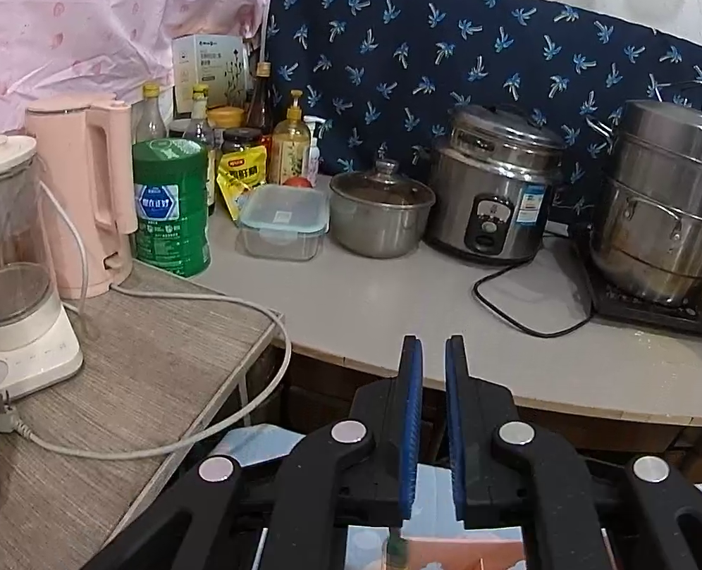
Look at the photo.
point (x=686, y=335) depth estimate - 60.5 centimetres
camera range to point (x=195, y=339) - 47.9 centimetres
the kitchen counter near (x=433, y=313) range from camera - 62.6 centimetres
the dark stick near (x=395, y=567) distance from viewpoint - 21.7 centimetres
point (x=503, y=353) z distance from camera - 55.6 centimetres
